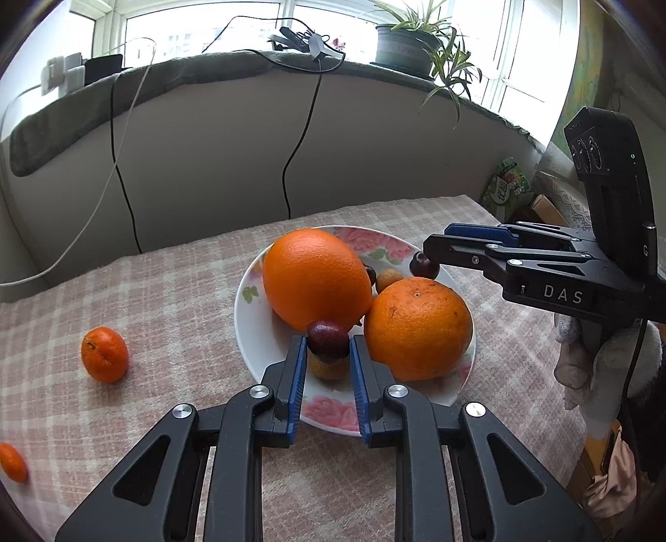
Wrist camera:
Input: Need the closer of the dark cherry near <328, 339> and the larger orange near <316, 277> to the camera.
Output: the dark cherry
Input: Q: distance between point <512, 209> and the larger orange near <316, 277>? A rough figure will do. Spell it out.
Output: eighty-two centimetres
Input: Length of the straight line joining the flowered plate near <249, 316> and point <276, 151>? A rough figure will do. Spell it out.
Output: twenty-eight centimetres
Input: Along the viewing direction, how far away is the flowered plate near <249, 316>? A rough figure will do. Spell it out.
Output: sixteen centimetres
